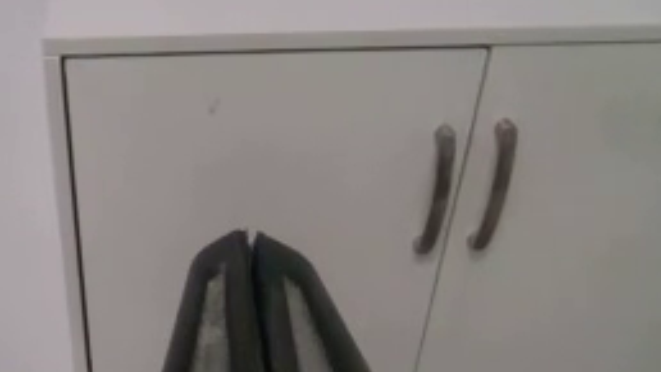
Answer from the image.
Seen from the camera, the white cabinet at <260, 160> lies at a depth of 21.6 inches.
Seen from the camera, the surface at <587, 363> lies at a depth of 28.5 inches.
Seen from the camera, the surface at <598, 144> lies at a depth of 24.1 inches.
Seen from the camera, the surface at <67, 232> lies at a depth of 20.6 inches.
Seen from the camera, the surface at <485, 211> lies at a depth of 24.2 inches.
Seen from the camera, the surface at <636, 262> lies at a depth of 26.6 inches.
